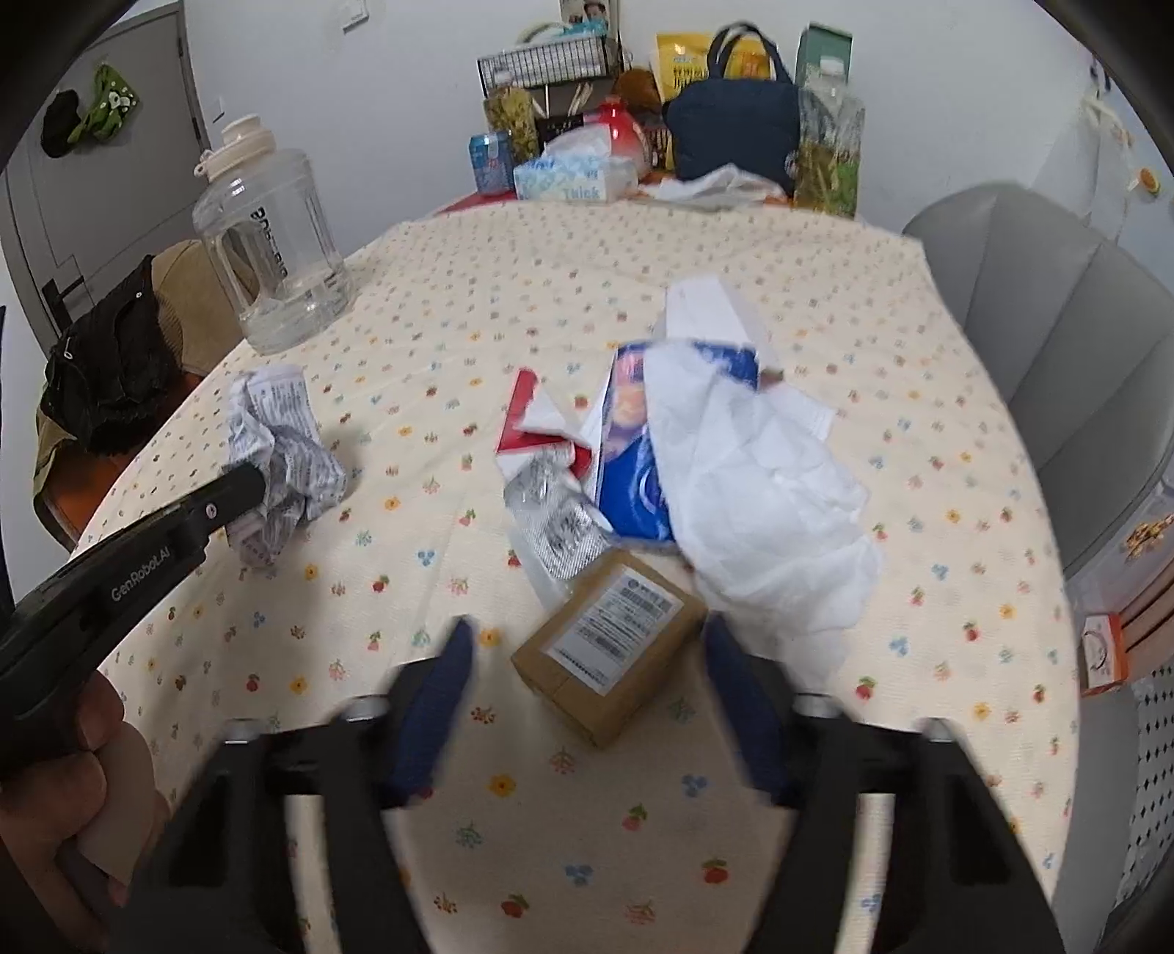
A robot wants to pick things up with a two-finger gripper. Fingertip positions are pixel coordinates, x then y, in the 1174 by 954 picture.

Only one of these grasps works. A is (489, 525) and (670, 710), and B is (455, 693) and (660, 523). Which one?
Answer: A

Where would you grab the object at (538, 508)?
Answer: [[495, 522], [667, 713]]

